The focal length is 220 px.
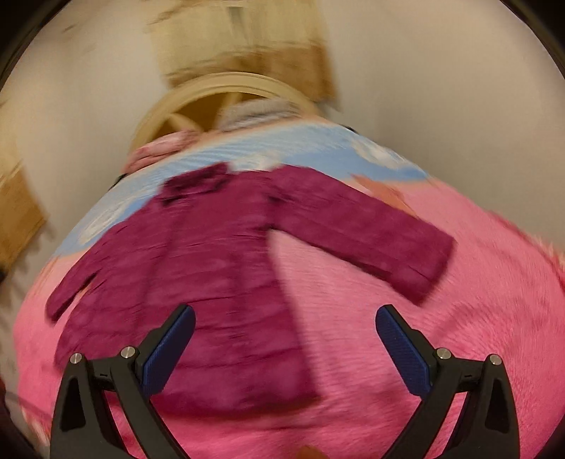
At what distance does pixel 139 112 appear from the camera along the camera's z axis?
141.2cm

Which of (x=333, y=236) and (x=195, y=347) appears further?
(x=333, y=236)

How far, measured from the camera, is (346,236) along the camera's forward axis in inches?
11.21

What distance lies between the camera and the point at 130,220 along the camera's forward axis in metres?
0.480

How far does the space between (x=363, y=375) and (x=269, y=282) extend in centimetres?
14.5

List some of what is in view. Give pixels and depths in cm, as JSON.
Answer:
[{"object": "jacket", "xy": [198, 268], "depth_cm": 28.1}]

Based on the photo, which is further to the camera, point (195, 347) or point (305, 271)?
point (305, 271)

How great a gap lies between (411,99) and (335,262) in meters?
1.583

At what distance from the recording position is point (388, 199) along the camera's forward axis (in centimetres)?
35.0

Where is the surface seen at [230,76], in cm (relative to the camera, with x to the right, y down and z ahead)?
(-45.3, -137.5, 136.6)

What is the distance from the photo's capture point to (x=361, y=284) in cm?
23.5

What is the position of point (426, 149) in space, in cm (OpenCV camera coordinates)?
(100.2, -66.4, 119.2)

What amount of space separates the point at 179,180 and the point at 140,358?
0.609 metres

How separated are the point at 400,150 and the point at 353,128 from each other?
1.687 feet

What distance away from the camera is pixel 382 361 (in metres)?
0.167

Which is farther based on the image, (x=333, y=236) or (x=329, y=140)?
(x=329, y=140)

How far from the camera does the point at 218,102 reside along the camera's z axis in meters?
1.491

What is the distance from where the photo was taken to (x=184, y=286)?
0.853 ft
